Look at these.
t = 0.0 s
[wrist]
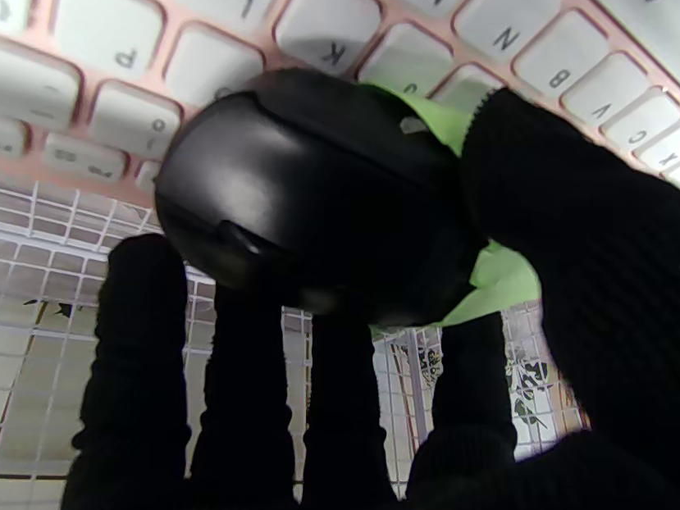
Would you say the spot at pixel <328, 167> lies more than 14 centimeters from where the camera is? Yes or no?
No
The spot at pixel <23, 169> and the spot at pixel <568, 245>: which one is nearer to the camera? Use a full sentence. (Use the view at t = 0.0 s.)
Comparing how far the spot at pixel <23, 169> and the spot at pixel <568, 245> are from the camera, the nearer is the spot at pixel <568, 245>.
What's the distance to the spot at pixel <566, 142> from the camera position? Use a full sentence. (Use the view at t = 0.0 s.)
The distance between the lens and the spot at pixel <566, 142> is 7.1 centimeters.
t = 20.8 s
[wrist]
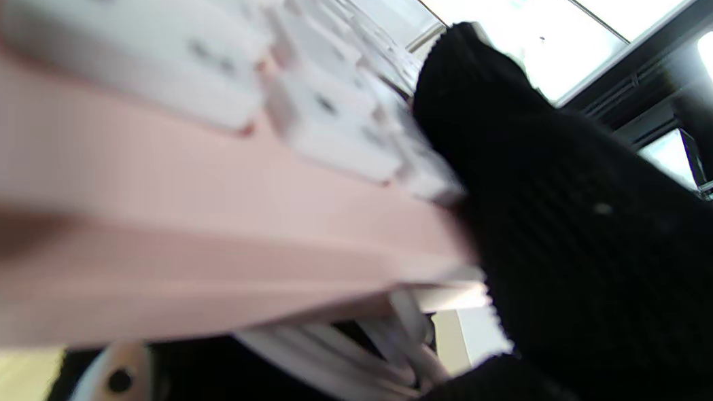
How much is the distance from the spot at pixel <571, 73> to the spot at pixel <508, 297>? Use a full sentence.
The segment joining the spot at pixel <571, 73> and the spot at pixel <508, 297> has a length of 381.2 centimeters.
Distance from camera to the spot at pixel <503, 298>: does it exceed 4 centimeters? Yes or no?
Yes
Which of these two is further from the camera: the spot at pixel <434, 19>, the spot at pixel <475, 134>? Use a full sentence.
Comparing how far the spot at pixel <434, 19> and the spot at pixel <475, 134> are from the camera, the farther is the spot at pixel <434, 19>.
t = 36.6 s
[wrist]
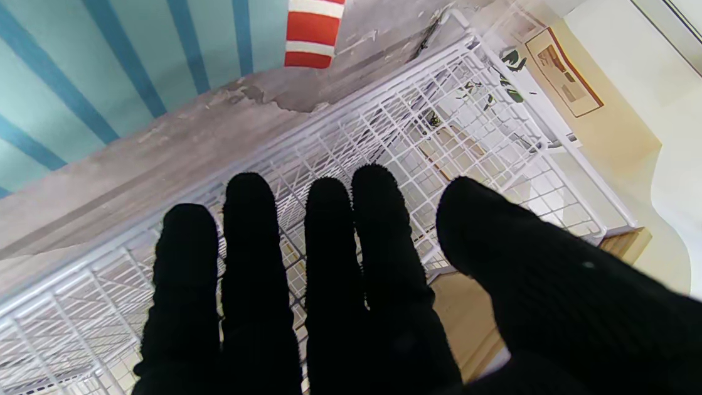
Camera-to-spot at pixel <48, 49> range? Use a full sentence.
Measured from the camera, the spot at pixel <48, 49> is 8.3 centimeters away.
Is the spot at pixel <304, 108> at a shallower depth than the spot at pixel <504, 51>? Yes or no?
Yes
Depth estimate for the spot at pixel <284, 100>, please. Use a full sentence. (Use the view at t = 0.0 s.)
Relative to the camera, the spot at pixel <284, 100> sits at a depth of 8.7 centimeters.
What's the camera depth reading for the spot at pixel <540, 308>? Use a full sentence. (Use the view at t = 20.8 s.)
The camera's distance to the spot at pixel <540, 308> comes out to 6.1 centimeters.
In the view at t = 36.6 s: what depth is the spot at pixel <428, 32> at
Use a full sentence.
The spot at pixel <428, 32> sits 23.2 centimeters from the camera.
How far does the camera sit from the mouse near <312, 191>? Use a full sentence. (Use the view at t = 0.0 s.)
The mouse near <312, 191> sits 9.1 centimeters from the camera.
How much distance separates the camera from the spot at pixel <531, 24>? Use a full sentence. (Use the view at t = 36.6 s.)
The camera sees the spot at pixel <531, 24> at a depth of 44.0 centimeters.
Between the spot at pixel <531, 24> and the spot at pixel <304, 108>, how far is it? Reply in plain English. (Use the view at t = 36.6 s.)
Straight-line distance, the spot at pixel <304, 108> to the spot at pixel <531, 24>: 38.8 centimeters.
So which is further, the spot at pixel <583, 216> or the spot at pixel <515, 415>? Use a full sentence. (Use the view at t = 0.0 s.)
As for the spot at pixel <583, 216> and the spot at pixel <515, 415>, the farther away is the spot at pixel <515, 415>.
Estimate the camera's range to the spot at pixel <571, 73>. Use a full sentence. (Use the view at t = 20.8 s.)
In camera coordinates, the spot at pixel <571, 73> has a depth of 327.5 centimeters.
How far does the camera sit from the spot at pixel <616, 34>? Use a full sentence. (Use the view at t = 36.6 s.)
By my estimate, the spot at pixel <616, 34> is 59.8 centimeters from the camera.
